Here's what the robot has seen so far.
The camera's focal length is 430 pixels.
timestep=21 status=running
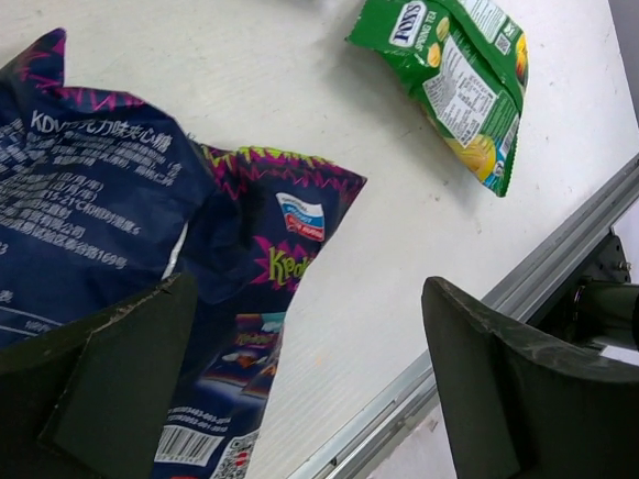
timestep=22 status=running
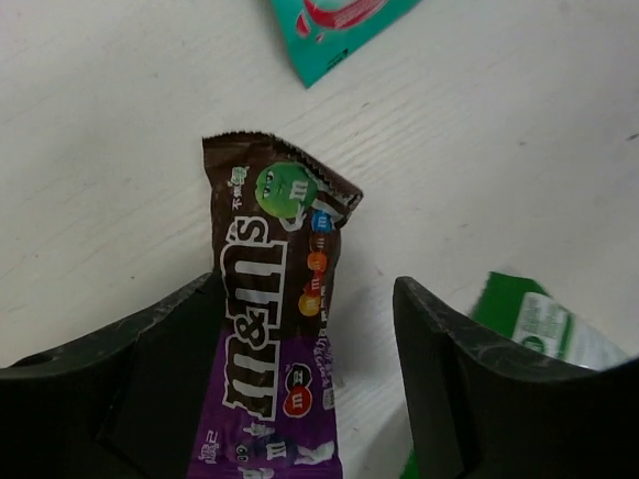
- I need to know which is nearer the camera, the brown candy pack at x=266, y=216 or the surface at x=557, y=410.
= surface at x=557, y=410
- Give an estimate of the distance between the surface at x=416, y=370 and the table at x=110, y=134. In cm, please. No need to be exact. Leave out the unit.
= 14
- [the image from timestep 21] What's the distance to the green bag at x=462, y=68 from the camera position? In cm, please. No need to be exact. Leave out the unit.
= 30
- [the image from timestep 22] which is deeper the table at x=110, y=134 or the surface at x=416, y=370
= table at x=110, y=134
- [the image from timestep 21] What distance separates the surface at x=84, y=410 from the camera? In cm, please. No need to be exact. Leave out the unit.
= 8
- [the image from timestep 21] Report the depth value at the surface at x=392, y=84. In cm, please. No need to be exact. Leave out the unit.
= 32
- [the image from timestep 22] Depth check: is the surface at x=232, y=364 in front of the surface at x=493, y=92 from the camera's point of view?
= yes
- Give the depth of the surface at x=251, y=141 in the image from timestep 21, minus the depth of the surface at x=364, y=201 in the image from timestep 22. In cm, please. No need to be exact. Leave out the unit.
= 8
